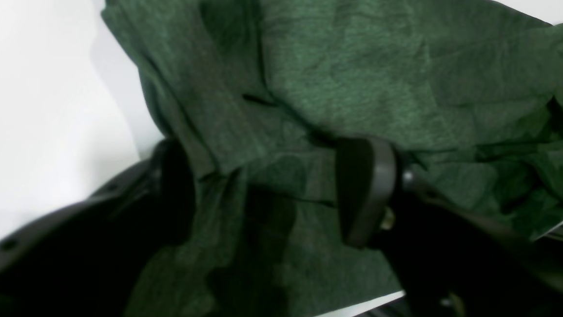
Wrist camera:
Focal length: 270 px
What depth does the camera see the surface at (393, 125) at? A rough figure will do.

14 cm.

In terms of distance to the camera, which is greater: the surface at (116, 23) or the surface at (278, 63)?

The surface at (278, 63).

Relative to the camera, is the surface at (386, 90) nearer than the surface at (40, 64)? Yes or no?

No.

How far does the surface at (226, 219) lie from the point of view of this shot? A rough figure will do.

12 cm.

If I drew a straight line from the surface at (116, 23) to the surface at (386, 90), how long would it be? A rough figure will do.

13 cm.

